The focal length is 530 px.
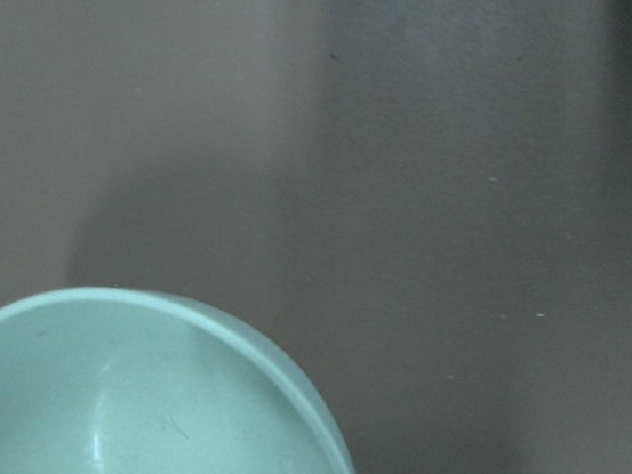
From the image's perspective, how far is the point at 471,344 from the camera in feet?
0.627

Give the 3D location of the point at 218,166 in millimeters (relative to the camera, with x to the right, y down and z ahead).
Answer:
(-36, -27, 196)

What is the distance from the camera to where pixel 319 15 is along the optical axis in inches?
7.47

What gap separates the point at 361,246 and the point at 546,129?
7.6 centimetres

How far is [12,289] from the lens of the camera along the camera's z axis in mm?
212

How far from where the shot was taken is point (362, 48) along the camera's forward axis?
0.621ft

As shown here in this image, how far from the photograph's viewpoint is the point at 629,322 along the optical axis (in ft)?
0.604

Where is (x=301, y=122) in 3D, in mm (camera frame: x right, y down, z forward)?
(-5, -42, 191)

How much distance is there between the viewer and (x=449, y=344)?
0.192m

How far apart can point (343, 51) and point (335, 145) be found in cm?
3.4

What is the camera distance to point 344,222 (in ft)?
0.635

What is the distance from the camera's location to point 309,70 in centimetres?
19.0

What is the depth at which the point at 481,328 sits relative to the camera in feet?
0.624

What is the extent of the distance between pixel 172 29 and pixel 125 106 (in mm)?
34

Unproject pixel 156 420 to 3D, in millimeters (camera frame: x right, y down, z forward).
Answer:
(-59, 68, 196)

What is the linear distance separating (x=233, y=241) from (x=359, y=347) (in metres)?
0.061

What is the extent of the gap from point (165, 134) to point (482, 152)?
117 mm

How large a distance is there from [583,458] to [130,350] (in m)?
0.165
